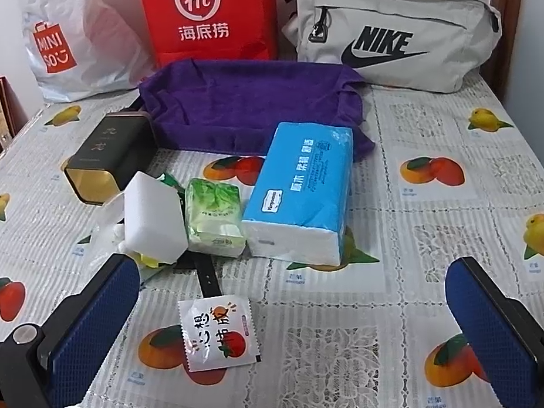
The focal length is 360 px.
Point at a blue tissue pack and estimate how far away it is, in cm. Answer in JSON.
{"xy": [293, 216], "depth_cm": 31.5}
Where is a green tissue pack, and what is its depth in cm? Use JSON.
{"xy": [212, 204], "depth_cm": 34.9}
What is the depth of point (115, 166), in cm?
38.3
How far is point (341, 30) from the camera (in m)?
0.574
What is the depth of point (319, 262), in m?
0.336
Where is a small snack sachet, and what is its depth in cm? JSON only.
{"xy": [218, 330], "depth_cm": 27.4}
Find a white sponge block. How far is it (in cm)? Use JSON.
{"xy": [156, 232], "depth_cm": 28.4}
